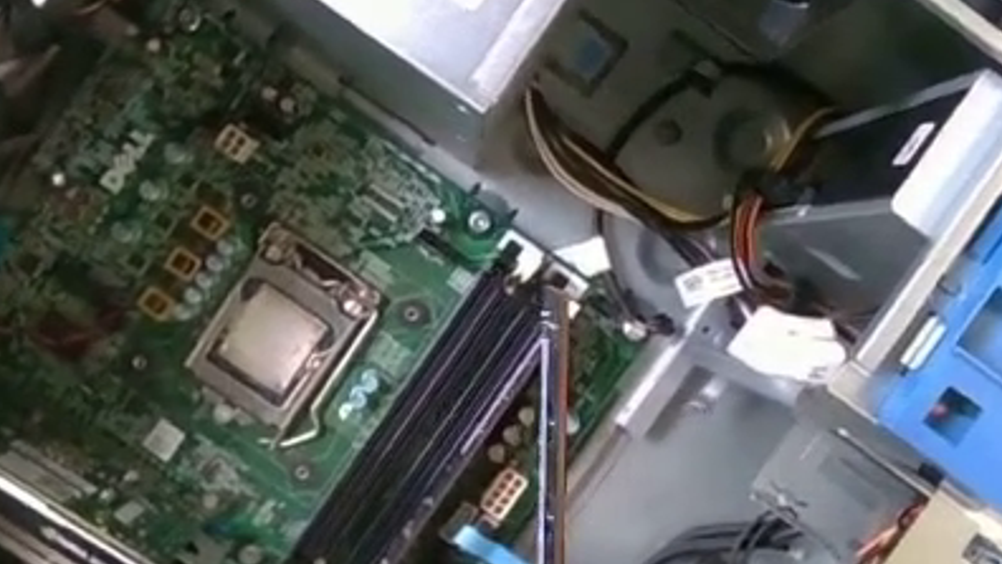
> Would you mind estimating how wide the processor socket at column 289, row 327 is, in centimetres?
Around 4.9 cm.
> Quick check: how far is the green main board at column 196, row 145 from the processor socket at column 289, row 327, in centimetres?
Around 7.7 cm.
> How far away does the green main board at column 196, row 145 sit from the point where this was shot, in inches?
Around 14.8 in.
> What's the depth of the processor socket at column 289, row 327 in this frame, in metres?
Around 0.379 m.
